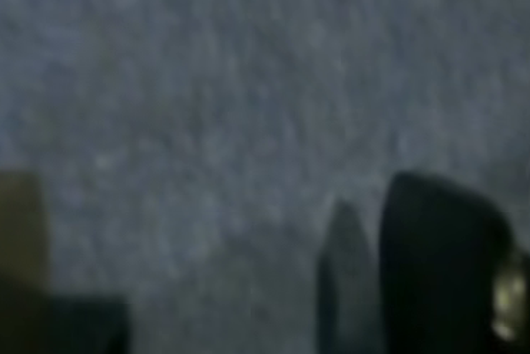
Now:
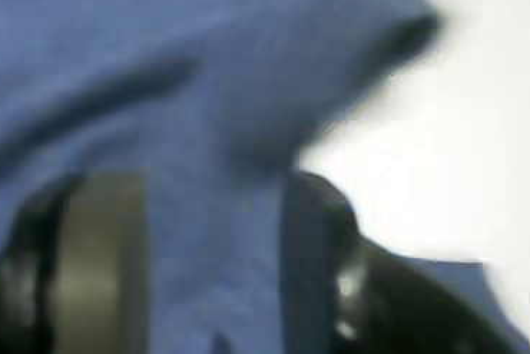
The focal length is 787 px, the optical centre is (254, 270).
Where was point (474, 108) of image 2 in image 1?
out of view
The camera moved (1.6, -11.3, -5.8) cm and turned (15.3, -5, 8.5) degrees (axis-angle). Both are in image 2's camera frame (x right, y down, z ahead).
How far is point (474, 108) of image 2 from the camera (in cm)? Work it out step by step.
In image 1: out of view, so can't triangulate
Depth ≈ 23.9 cm
